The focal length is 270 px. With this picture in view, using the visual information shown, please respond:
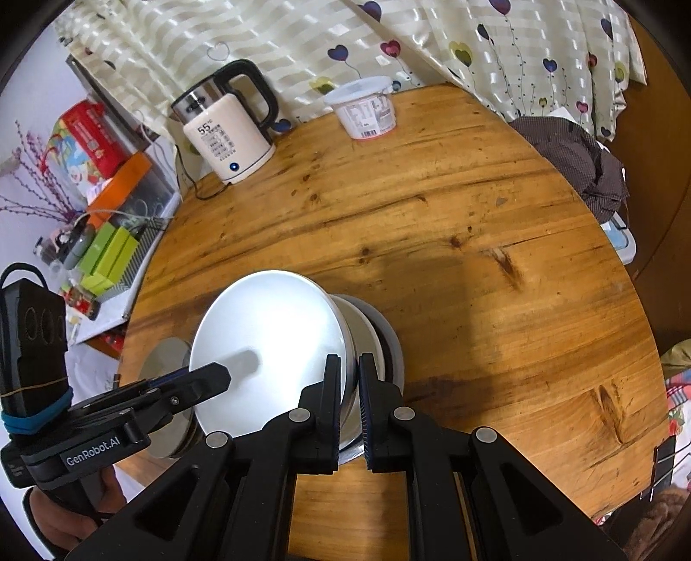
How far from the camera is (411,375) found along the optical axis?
0.191 m

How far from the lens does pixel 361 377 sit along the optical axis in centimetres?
10.3

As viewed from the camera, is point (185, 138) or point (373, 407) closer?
point (373, 407)

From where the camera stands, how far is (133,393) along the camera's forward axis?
13.7 centimetres

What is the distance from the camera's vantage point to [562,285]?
0.557 ft

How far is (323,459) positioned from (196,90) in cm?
57.9

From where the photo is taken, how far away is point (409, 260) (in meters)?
0.243

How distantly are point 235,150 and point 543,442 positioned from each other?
2.032ft

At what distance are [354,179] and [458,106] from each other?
272 mm

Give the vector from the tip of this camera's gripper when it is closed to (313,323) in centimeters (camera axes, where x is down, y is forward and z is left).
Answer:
(-1.9, 2.5, 1.9)

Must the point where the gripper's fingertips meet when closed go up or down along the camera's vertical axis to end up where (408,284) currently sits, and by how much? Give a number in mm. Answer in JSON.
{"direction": "up", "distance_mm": 45}

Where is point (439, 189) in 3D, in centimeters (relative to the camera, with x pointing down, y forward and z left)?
(-12.0, 27.4, -10.8)

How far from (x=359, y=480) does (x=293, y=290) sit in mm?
146

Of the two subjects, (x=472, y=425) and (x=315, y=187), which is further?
(x=315, y=187)

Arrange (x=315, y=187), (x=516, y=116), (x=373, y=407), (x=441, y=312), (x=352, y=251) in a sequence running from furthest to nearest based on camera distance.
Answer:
(x=516, y=116) → (x=315, y=187) → (x=352, y=251) → (x=441, y=312) → (x=373, y=407)

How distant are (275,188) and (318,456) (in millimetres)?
427

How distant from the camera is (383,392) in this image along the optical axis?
9.1 cm

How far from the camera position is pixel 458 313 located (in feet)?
0.656

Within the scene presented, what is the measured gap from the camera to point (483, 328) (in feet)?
0.608

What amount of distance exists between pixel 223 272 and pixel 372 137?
0.317 m

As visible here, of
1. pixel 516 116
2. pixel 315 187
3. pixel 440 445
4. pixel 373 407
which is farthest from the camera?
pixel 516 116

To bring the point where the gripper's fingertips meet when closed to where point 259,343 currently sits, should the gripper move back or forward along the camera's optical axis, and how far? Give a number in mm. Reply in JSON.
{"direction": "forward", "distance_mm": 41}

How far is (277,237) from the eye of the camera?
337 mm

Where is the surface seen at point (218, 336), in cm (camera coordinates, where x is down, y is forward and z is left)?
(2.9, 16.1, 8.4)

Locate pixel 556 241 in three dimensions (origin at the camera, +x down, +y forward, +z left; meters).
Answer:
(-0.049, 0.188, -0.199)

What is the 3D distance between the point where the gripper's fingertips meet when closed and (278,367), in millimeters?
59

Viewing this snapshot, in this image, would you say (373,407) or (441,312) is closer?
(373,407)
